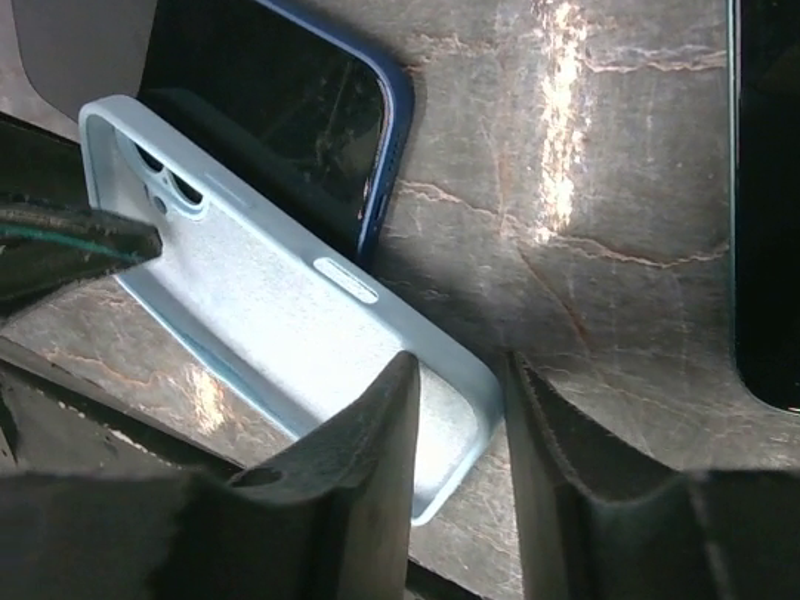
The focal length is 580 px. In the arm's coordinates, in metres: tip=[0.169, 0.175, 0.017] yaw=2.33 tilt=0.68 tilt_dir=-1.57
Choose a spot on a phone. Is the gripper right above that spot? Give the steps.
Phone: pixel (123, 11)
Where the gripper would land: (462, 363)
Offset right in the image ≈ -0.122 m
Offset up in the image ≈ 0.085 m
Image right, in the arm's axes = (cos(yaw), sin(yaw)) = (cos(2.33), sin(2.33)) = (-0.688, 0.725)
Image up, in the arm's axes = (-sin(yaw), cos(yaw)) = (-0.725, -0.688)
Move = offset right × image right + offset up × image up = -0.122 × (-0.688, 0.725) + 0.085 × (-0.725, -0.688) = (0.022, -0.147) m
Goal = tip + move = (0.169, 0.175) + (0.022, -0.147) = (0.191, 0.028) m
Distance to move = √(0.022² + (-0.147)²) = 0.149 m
Lined up (within 0.02 m)? 0.149 ≥ 0.02, so no
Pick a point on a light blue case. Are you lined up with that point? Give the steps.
Light blue case: pixel (281, 316)
Where the gripper would land: (462, 363)
Offset right in the image ≈ -0.065 m
Offset up in the image ≈ -0.003 m
Image right, in the arm's axes = (cos(yaw), sin(yaw)) = (cos(2.33), sin(2.33)) = (-0.688, 0.725)
Image up, in the arm's axes = (-sin(yaw), cos(yaw)) = (-0.725, -0.688)
Move = offset right × image right + offset up × image up = -0.065 × (-0.688, 0.725) + (-0.003) × (-0.725, -0.688) = (0.047, -0.045) m
Goal = tip + move = (0.169, 0.175) + (0.047, -0.045) = (0.216, 0.130) m
Distance to move = √(0.047² + (-0.045)²) = 0.065 m
Lined up (within 0.02 m)? 0.065 ≥ 0.02, so no
